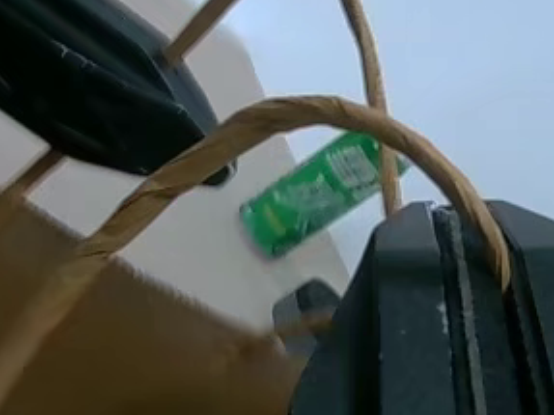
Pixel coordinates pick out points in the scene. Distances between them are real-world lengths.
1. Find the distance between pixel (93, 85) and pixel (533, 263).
About 0.099 metres
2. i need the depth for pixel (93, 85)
About 0.145 metres
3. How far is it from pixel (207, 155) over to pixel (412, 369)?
About 0.056 metres
